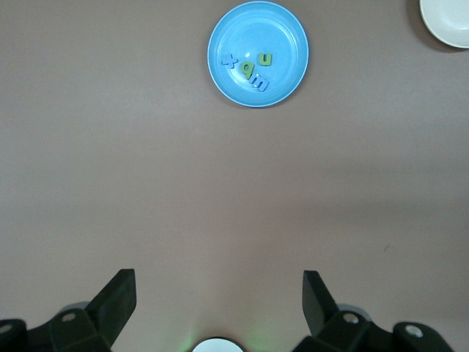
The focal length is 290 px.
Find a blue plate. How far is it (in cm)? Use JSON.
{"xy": [258, 29], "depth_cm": 56.5}
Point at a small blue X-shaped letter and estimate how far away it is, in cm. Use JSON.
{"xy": [229, 60], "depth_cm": 58.0}
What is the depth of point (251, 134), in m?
0.613
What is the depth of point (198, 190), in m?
0.644
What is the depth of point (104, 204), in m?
0.665
